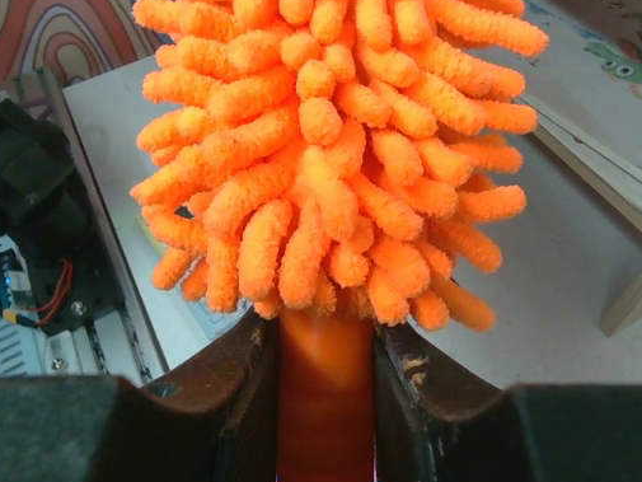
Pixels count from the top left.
The scene depth at pixel <553, 309> is 41.6 cm.
The distance between the lens and pixel <201, 76> is 11.2 cm.
Of pixel <137, 164> and pixel <605, 298>, the one farther from the camera is pixel <137, 164>.
The distance from the camera to pixel <200, 229> is 11.5 cm.
Depth-wise, pixel <165, 370> exceeds pixel <254, 110> by 30.8 cm.
The vector from pixel <137, 164> to pixel <254, 110> has a length of 48.9 cm.
